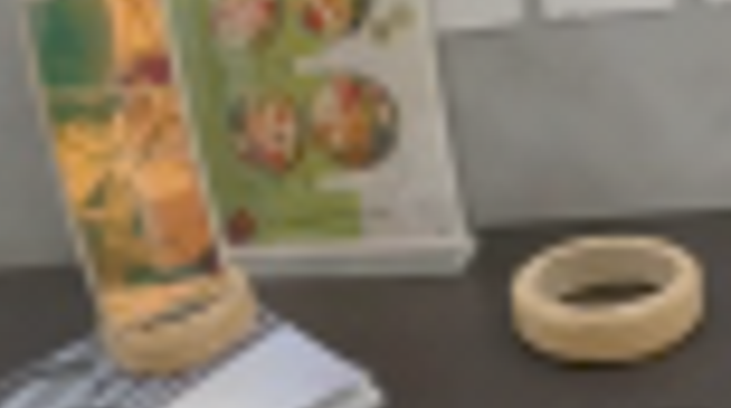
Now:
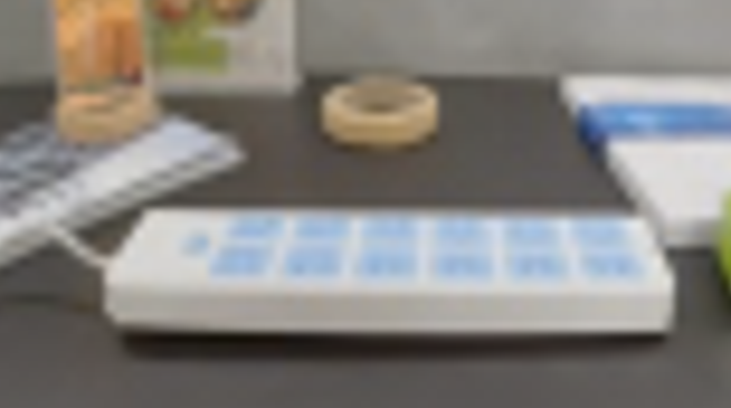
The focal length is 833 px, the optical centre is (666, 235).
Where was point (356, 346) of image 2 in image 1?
out of view
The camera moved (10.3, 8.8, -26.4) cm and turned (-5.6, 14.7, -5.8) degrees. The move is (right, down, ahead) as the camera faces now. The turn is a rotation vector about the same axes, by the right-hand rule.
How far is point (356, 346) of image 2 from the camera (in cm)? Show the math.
Match in image 1: out of view, so can't triangulate
Depth by eye ~ 42.4 cm
